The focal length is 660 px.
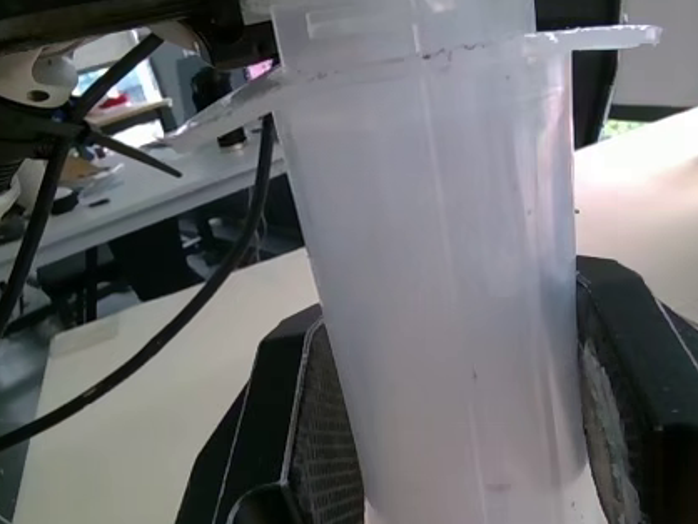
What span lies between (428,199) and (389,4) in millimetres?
20

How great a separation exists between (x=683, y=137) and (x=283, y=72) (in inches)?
27.96

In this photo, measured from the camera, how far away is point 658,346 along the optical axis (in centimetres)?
6.6

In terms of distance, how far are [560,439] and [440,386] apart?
0.059 feet

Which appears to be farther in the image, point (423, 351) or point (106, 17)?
point (106, 17)

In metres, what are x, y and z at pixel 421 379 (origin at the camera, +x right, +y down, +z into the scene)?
(0.009, 0.014, 0.078)

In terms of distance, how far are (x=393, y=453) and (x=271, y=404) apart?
0.021 m

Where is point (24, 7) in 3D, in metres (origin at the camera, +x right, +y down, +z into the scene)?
(-0.049, -0.039, 0.104)

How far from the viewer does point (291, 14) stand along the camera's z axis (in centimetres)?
6.9

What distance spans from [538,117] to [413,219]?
0.058ft

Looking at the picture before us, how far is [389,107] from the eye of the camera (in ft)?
0.223

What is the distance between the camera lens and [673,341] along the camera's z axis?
0.220ft

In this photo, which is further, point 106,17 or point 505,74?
point 106,17

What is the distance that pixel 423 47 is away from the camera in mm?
67

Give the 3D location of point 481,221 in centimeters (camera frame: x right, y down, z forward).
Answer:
(1.5, -0.4, 7.2)

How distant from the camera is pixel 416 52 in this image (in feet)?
0.219

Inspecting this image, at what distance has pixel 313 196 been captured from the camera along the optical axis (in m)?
0.076

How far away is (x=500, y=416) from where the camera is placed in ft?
0.258

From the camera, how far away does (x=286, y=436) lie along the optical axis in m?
0.067
